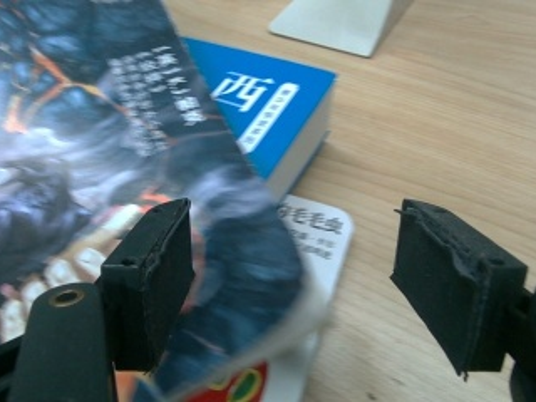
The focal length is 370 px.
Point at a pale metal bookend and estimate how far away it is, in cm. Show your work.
Pixel: (344, 25)
Edges: (270, 28), (391, 28)
Size in the image = 391 − 270 = 121 px
Real size ≈ 8.6 cm
Depth = focal length × real size ÷ size in the image = 370 × 8.6 ÷ 121 = 26.3 cm
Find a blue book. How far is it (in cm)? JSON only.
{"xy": [270, 91], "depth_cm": 16.6}
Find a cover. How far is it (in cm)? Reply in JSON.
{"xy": [67, 129], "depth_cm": 14.6}
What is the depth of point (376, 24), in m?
0.260
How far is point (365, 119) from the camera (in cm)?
21.1
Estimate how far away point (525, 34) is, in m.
0.239
